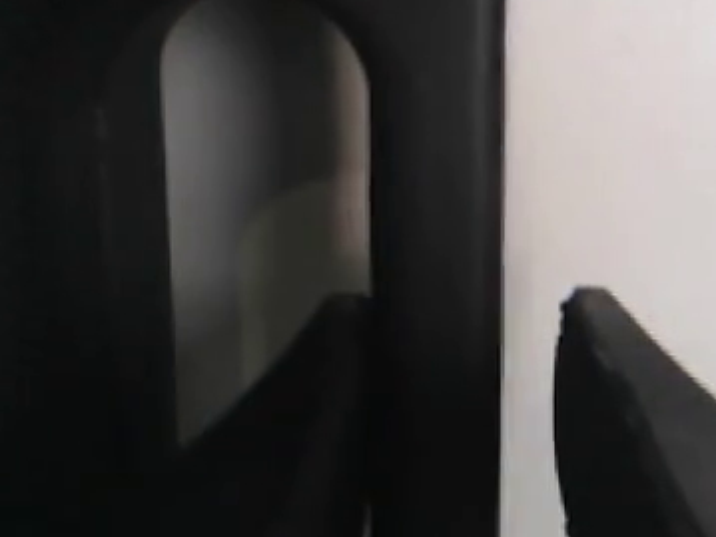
distance camera to the handle bar @ [433, 104]: 0.093 m.
closer one (the spot at pixel [312, 276], the spot at pixel [332, 366]): The spot at pixel [332, 366].
depth to the spot at pixel [262, 432]: 0.086 m.
